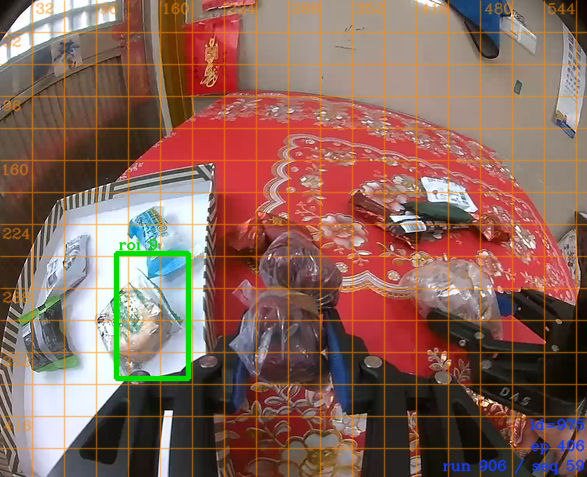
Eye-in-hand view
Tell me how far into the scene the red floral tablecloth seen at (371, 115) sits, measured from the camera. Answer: 493 mm.
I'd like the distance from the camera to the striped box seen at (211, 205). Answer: 189 mm.
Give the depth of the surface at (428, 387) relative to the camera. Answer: 61 mm.
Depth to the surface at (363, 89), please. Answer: 549 mm.
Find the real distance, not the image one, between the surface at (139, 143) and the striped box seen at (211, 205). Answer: 558 mm.
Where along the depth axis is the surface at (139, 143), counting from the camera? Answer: 533 mm.
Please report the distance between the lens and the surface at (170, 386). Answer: 63 mm.
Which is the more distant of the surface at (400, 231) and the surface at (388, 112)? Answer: The surface at (388, 112).
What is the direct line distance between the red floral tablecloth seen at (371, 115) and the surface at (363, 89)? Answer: 136 mm.
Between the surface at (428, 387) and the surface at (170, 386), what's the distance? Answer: 91 mm.
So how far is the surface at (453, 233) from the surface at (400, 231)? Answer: 99 mm.
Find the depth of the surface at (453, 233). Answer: 242 mm.
